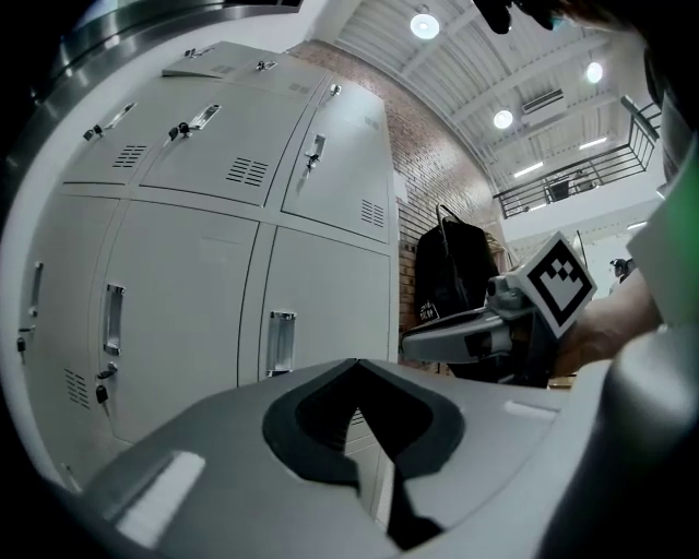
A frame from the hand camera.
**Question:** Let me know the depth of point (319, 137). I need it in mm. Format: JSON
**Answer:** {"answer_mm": 351}

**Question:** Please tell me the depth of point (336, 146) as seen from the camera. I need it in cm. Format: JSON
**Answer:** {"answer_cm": 37.4}

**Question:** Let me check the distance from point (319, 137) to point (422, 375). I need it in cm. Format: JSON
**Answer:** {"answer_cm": 51.9}

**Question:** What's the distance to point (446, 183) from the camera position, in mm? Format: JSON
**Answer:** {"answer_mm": 1663}

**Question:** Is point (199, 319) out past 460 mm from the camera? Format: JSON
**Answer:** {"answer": false}

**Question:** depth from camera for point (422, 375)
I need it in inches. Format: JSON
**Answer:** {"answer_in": 3.0}

